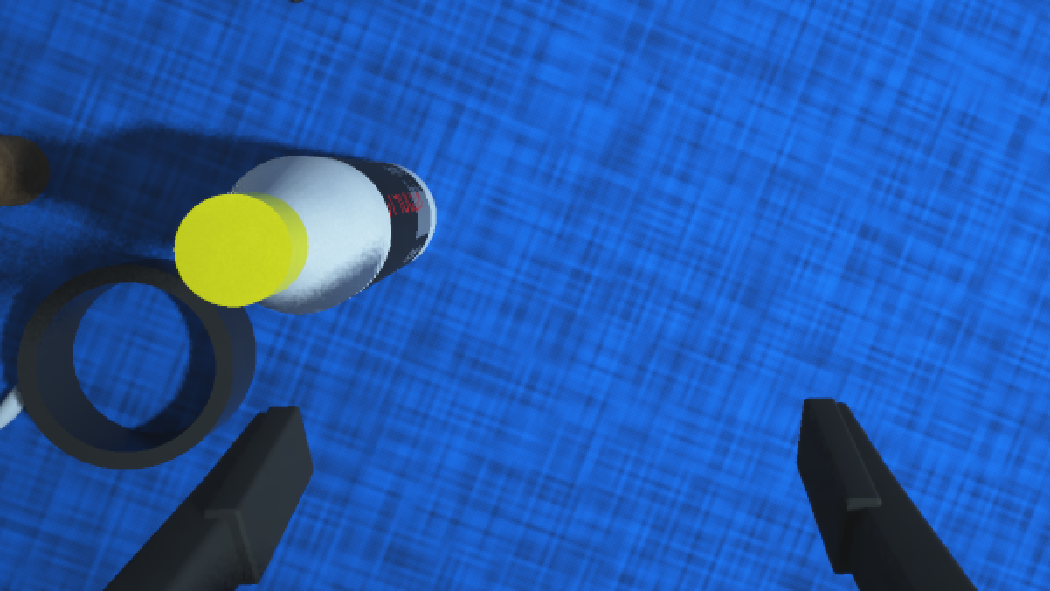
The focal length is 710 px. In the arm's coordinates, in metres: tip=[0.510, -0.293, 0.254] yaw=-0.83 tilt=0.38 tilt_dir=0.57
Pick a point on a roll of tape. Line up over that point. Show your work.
Roll of tape: pixel (72, 406)
Spot straight below the gripper: (556, 274)
Offset right in the picture: about -0.222 m
Offset up in the picture: about -0.053 m
Picture right, in the arm's axes = (cos(yaw), sin(yaw)) = (cos(-0.83), sin(-0.83)) = (0.675, -0.738)
Picture up, in the arm's axes = (-sin(yaw), cos(yaw)) = (0.738, 0.675)
Move = offset right * picture right + offset up * picture up = -0.222 * (0.675, -0.738) + (-0.053) * (0.738, 0.675) = (-0.189, 0.128) m
New position = tip + move = (0.510, -0.293) + (-0.189, 0.128) = (0.321, -0.165) m
Length of the move = sqrt((-0.189)^2 + 0.128^2) = 0.228 m
Already lined up (within 0.02 m)? 0.228 >= 0.02, so no
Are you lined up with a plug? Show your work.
Plug: pixel (7, 408)
Spot straight below the gripper: (556, 274)
Offset right in the picture: about -0.252 m
Offset up in the picture: about -0.053 m
Picture right, in the arm's axes = (cos(yaw), sin(yaw)) = (cos(-0.83), sin(-0.83)) = (0.675, -0.738)
Picture up, in the arm's axes = (-sin(yaw), cos(yaw)) = (0.738, 0.675)
Move = offset right * picture right + offset up * picture up = -0.252 * (0.675, -0.738) + (-0.053) * (0.738, 0.675) = (-0.209, 0.150) m
New position = tip + move = (0.510, -0.293) + (-0.209, 0.150) = (0.301, -0.143) m
Length of the move = sqrt((-0.209)^2 + 0.150^2) = 0.257 m
Lined up (within 0.02 m)? 0.257 >= 0.02, so no
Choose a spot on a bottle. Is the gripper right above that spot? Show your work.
Bottle: pixel (304, 233)
Spot straight below the gripper: (556, 274)
Offset right in the picture: about -0.069 m
Offset up in the picture: about 0.034 m
Picture right, in the arm's axes = (cos(yaw), sin(yaw)) = (cos(-0.83), sin(-0.83)) = (0.675, -0.738)
Picture up, in the arm's axes = (-sin(yaw), cos(yaw)) = (0.738, 0.675)
Move = offset right * picture right + offset up * picture up = -0.069 * (0.675, -0.738) + 0.034 * (0.738, 0.675) = (-0.021, 0.074) m
New position = tip + move = (0.510, -0.293) + (-0.021, 0.074) = (0.489, -0.219) m
Length of the move = sqrt((-0.021)^2 + 0.074^2) = 0.077 m
Lined up (within 0.02 m)? 0.077 >= 0.02, so no
